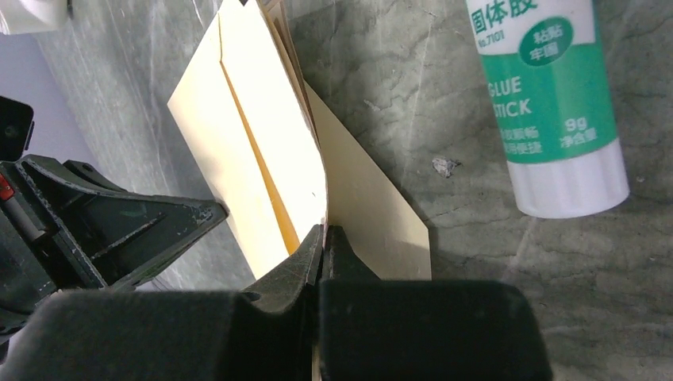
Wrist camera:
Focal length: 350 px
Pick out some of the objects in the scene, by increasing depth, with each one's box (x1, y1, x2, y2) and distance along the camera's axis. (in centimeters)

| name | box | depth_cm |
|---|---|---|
| green white glue stick | [467, 0, 629, 218] | 5.8 |
| white object | [507, 139, 629, 218] | 6.1 |

